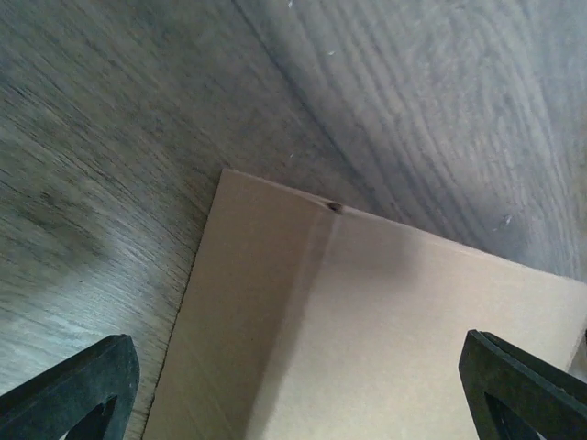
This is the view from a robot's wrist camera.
> Going to the wood grain at column 438, row 121 and then back again, does the gripper move leftward first, in the camera's view? Return JSON.
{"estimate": "no"}
> Placing a thin print of this photo face down on a lightbox and looking down through the paper, which side would the wood grain at column 438, row 121 appear on: left or right? Return JSON.
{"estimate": "left"}
